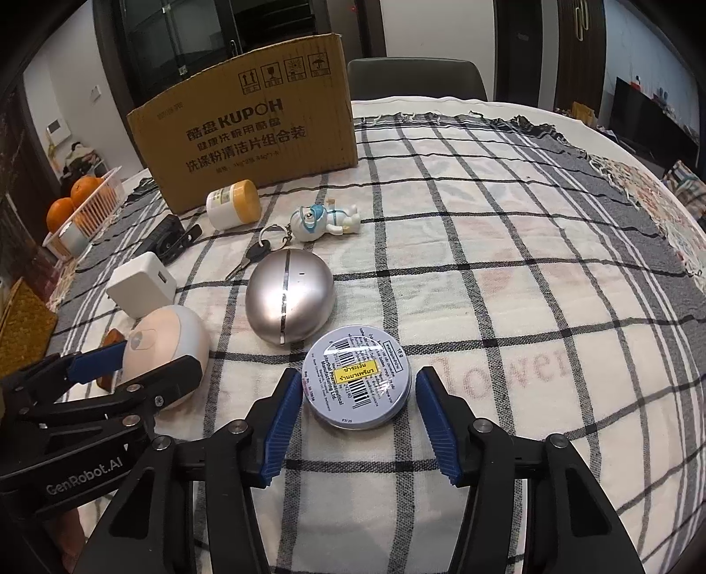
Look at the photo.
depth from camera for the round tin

About 11.1 cm from the camera.

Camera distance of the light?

Somewhere near 12.2 cm.

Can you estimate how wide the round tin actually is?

It's about 4.6 cm across.

